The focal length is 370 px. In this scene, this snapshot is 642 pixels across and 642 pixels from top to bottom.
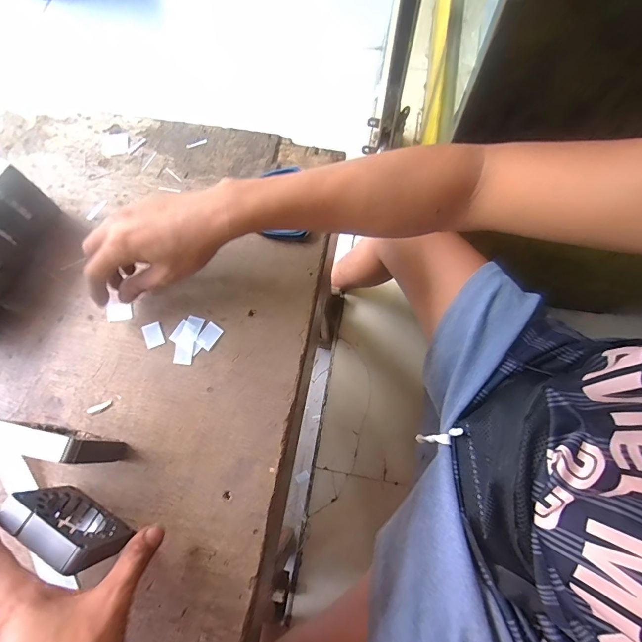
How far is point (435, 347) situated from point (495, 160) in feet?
0.939

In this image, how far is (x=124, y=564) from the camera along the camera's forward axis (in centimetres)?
26.0

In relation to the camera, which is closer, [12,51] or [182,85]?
[12,51]

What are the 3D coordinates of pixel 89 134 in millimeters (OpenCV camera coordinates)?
(-298, -240, 475)

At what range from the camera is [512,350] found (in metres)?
0.492

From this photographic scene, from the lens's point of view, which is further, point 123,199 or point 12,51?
point 12,51

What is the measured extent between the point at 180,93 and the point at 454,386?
2.517m

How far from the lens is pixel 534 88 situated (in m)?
0.411

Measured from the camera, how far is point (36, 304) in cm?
40.2

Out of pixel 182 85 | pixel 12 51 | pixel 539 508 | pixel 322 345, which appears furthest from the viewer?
pixel 182 85

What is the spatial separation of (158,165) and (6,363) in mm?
278

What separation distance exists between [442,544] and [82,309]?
1.596 feet

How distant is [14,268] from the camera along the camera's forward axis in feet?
1.316

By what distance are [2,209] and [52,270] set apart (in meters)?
0.072

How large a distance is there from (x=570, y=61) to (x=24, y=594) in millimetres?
637

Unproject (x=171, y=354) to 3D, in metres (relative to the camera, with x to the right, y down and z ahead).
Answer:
(-0.153, 0.034, 0.376)

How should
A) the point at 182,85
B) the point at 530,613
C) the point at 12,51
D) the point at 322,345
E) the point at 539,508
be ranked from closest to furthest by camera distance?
the point at 539,508 < the point at 530,613 < the point at 322,345 < the point at 12,51 < the point at 182,85

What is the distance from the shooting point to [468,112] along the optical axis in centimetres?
44.8

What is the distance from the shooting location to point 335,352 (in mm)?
878

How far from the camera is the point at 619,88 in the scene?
0.391 metres

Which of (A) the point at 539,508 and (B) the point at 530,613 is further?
(B) the point at 530,613

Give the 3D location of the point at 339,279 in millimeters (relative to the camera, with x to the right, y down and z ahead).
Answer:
(42, -96, 849)

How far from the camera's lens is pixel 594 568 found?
27.8cm
